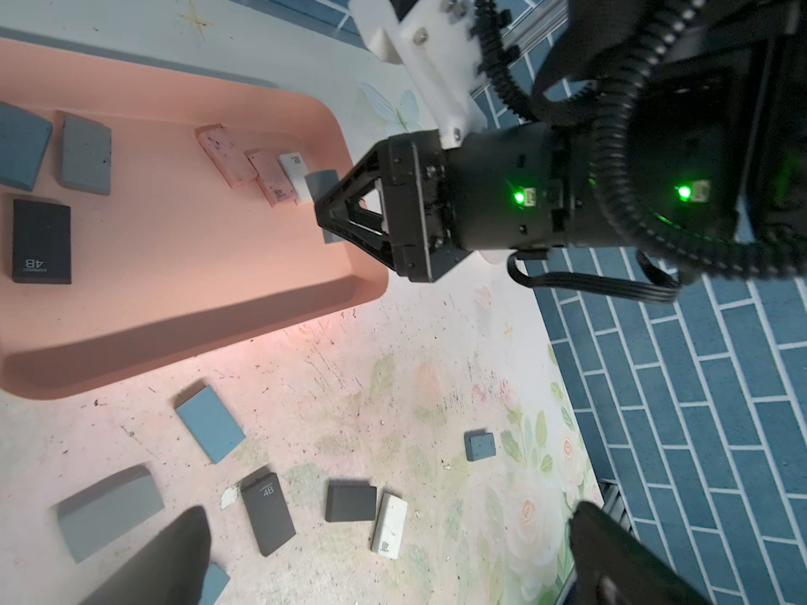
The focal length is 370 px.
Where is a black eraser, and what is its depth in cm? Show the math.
Location: (39, 219)
Opposite edges: (41, 283), (42, 202)
Apparent span = √((42 - 41)² + (283 - 202)²) = 81 px
Actual span ≈ 4.6 cm
Distance from the camera = focal length × actual span / apparent span = 370 × 4.6 / 81 = 21.0 cm
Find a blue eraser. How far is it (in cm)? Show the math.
Location: (6, 162)
Opposite edges: (0, 183), (27, 111)
Apparent span = √((27 - 0)² + (183 - 111)²) = 77 px
Actual span ≈ 4.7 cm
Distance from the camera = focal length × actual span / apparent span = 370 × 4.7 / 77 = 22.6 cm
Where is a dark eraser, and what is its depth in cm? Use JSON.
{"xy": [352, 499], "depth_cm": 30.6}
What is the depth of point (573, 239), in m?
0.143
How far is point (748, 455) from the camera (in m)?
0.536
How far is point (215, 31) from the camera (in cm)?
33.2
